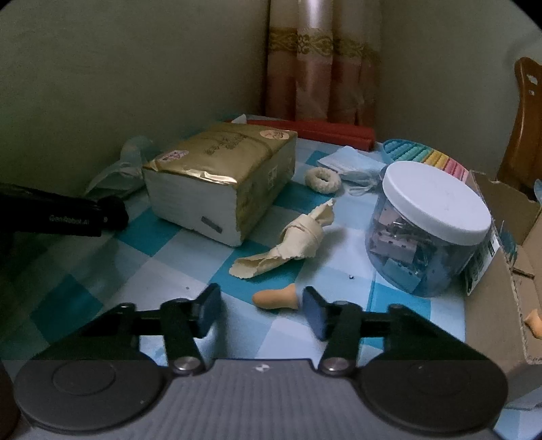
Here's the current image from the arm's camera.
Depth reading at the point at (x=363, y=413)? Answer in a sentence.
The range from the camera to the point at (x=363, y=413) is 4.1cm.
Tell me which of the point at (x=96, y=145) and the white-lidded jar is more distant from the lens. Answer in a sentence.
Measured from the camera, the farther of the point at (x=96, y=145) and the white-lidded jar is the point at (x=96, y=145).
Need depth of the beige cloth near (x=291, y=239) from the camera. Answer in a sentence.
The distance between the camera and the beige cloth near (x=291, y=239) comes out to 18.1cm.
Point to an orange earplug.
(x=276, y=297)
